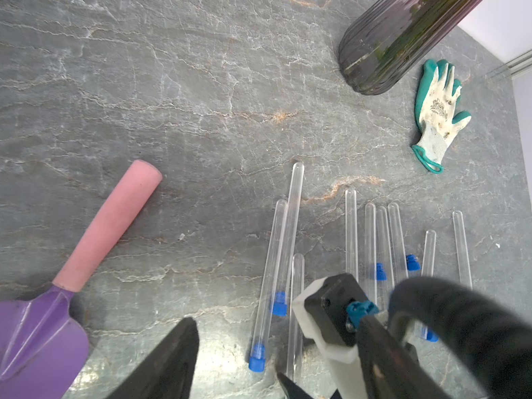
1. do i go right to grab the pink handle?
nope
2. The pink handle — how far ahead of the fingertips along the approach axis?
~80 mm
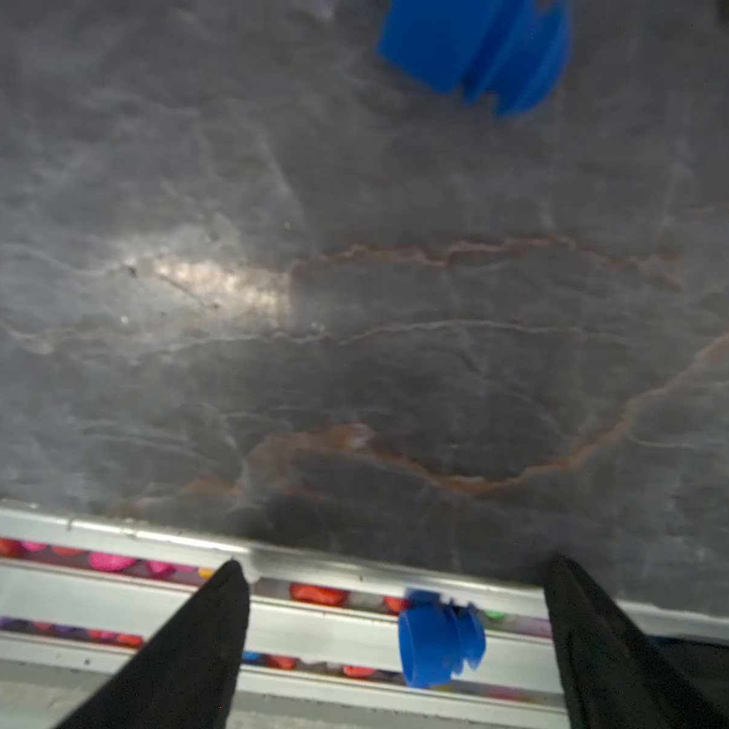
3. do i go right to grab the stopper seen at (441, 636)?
yep
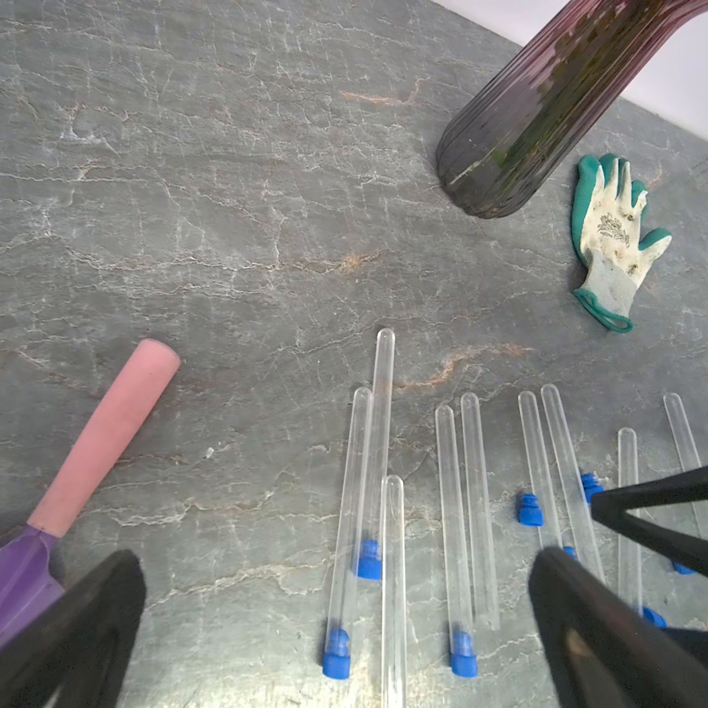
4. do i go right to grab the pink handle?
nope
